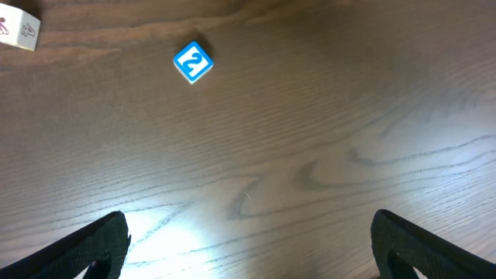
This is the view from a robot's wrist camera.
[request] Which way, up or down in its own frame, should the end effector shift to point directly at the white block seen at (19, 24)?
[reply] up
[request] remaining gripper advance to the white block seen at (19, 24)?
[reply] ~7 inches
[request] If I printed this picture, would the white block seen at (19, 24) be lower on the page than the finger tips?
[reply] no
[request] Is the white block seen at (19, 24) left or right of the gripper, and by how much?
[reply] left 8 inches
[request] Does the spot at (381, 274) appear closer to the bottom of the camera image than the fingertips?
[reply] yes
